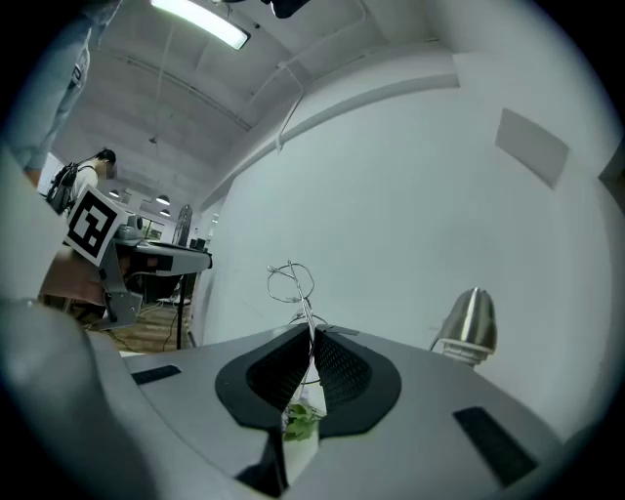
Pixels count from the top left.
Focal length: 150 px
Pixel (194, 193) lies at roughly 3365 millimetres from the camera.
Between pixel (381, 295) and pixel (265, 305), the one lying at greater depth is pixel (265, 305).
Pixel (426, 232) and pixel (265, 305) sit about 650 millimetres from each other.
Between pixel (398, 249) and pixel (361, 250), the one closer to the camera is pixel (398, 249).
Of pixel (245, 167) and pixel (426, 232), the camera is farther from pixel (245, 167).
